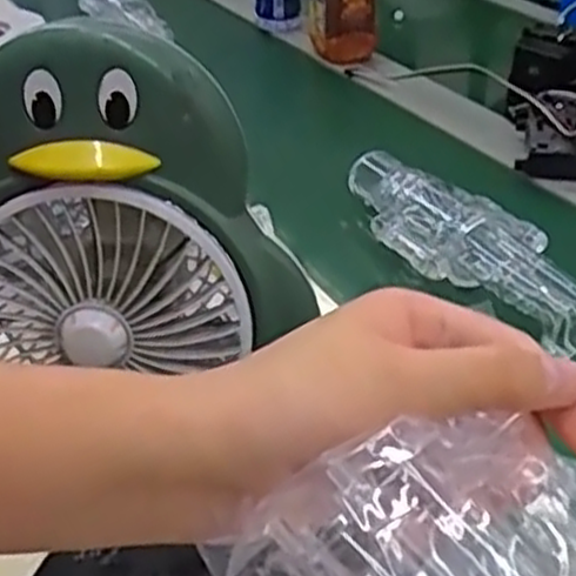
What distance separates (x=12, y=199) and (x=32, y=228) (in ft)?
0.080

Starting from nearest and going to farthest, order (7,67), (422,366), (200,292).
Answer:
(422,366)
(7,67)
(200,292)

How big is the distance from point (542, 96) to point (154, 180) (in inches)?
24.05

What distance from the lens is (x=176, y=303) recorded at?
50.7 centimetres

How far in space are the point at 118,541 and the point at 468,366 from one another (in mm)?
123

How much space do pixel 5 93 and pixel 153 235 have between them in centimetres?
11.2

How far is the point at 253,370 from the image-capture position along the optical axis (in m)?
0.258

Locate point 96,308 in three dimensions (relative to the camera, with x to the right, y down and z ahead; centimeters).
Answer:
(-10.9, 1.2, 49.8)

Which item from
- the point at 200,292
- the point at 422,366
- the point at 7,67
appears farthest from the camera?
the point at 200,292

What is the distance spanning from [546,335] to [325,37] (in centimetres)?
62.2

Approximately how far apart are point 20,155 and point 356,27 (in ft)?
2.542

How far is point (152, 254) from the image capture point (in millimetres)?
500

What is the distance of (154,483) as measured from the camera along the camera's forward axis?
258 mm

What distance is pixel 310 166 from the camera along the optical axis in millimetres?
1050

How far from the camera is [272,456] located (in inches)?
9.91

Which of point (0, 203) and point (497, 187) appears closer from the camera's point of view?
point (0, 203)

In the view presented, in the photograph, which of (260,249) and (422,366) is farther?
(260,249)

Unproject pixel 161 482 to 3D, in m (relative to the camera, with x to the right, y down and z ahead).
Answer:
(-0.037, 0.057, 0.258)

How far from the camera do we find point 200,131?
18.90 inches

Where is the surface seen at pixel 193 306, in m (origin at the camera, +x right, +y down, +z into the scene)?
(-0.055, 0.011, 0.511)

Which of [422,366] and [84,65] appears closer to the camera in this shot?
[422,366]

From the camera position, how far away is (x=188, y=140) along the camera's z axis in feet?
1.574

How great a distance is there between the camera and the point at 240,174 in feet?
1.637
